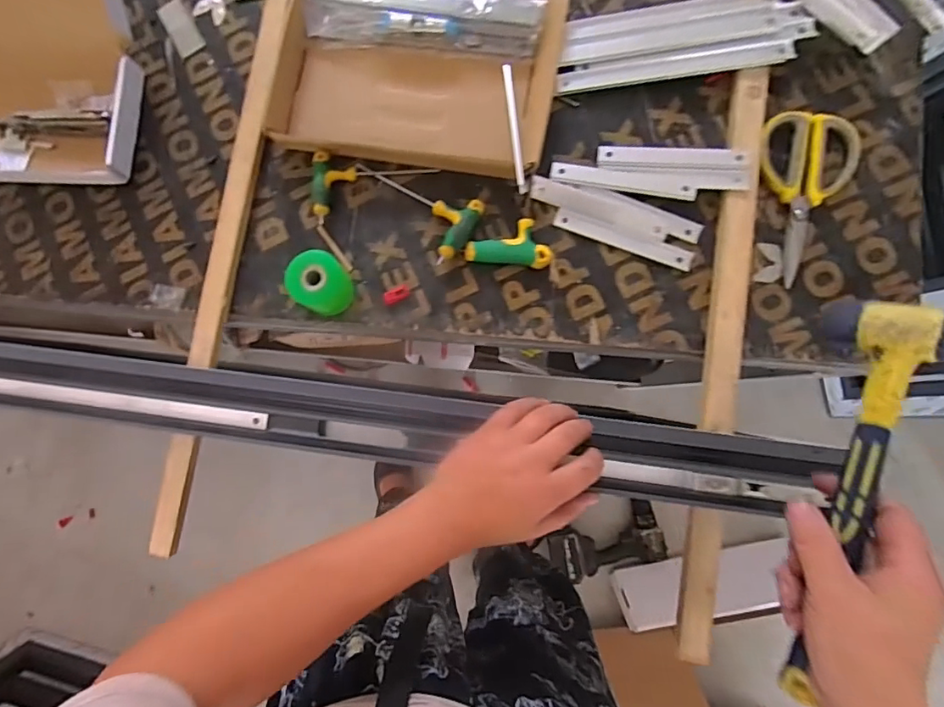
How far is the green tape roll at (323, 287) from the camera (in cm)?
50.5
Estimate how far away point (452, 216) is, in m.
0.509
